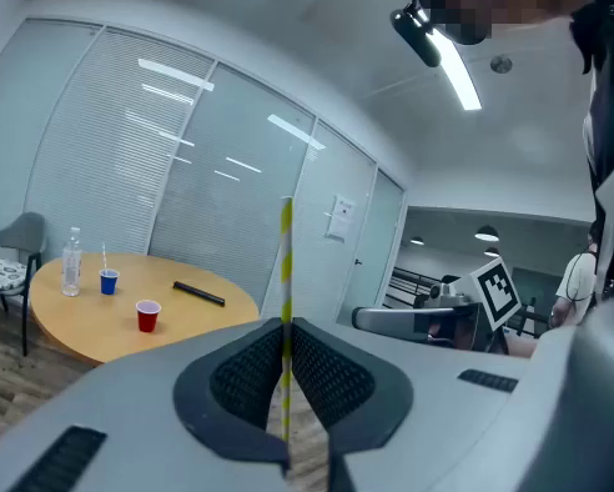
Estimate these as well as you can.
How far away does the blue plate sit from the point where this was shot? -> not visible
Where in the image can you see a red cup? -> column 149, row 317
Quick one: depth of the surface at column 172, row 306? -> approximately 0.62 m
